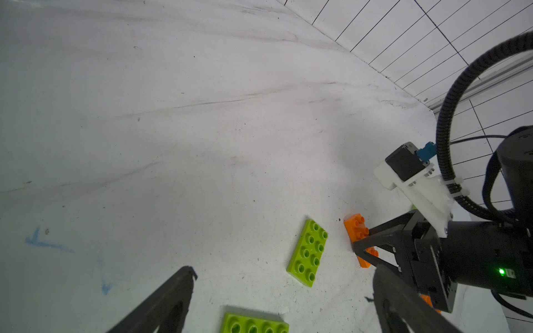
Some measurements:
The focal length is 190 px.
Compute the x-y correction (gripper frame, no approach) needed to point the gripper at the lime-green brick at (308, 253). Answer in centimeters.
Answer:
right: 3.8, then down: 9.0
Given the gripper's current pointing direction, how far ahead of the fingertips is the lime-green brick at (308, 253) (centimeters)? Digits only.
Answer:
8.6
